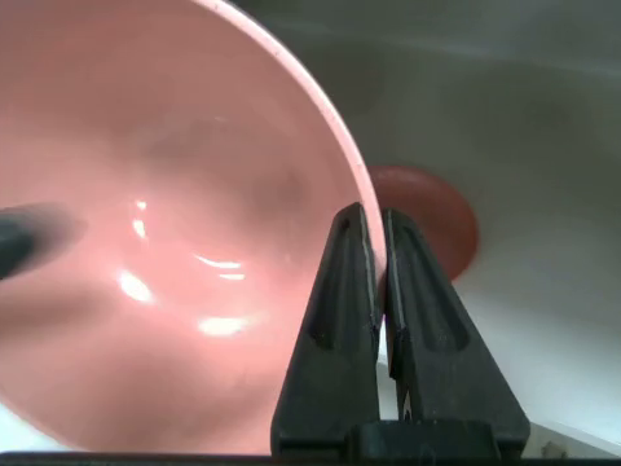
> Which has the larger distance to the camera, the spot at [128, 225] or the spot at [441, 106]?
the spot at [441, 106]
> Which has the larger distance to the camera, the spot at [35, 158] or the spot at [558, 403]?
the spot at [558, 403]
> Which has the larger distance to the camera, the spot at [578, 408] or the spot at [136, 381]?
the spot at [578, 408]
> Find the depth of the spot at [109, 224].
188 mm
> Distance between the spot at [578, 408] and the spot at [441, 106] please
392 mm
> For the log: distance between the spot at [128, 225] and the spot at [136, 381]?
65 mm
